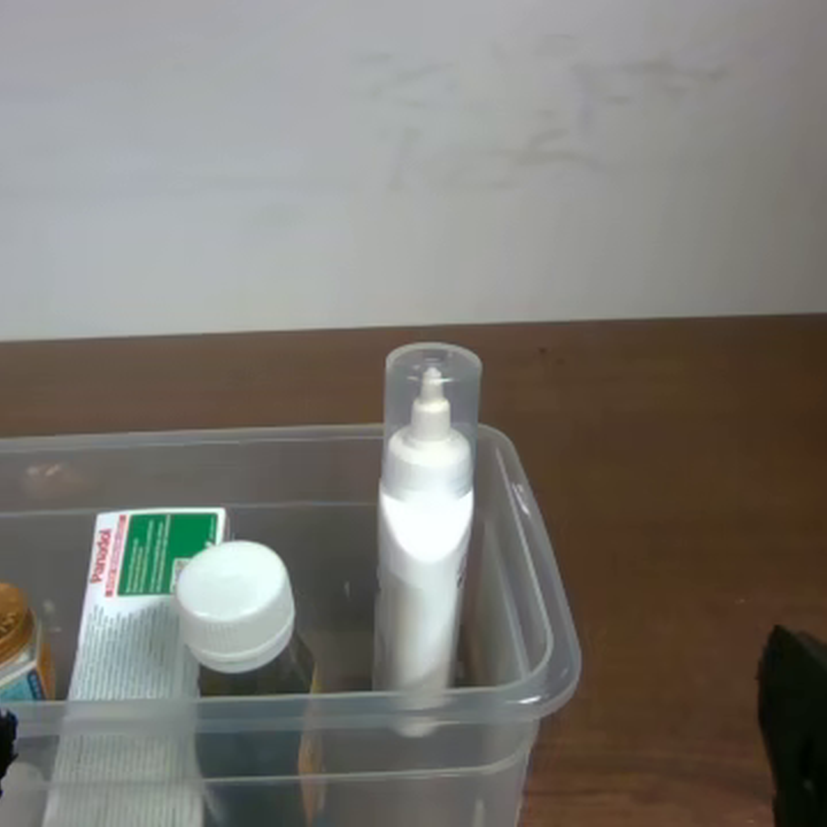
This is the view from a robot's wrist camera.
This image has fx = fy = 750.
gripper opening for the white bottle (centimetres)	3
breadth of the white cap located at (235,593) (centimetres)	3
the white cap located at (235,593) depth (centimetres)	19
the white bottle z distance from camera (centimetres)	23
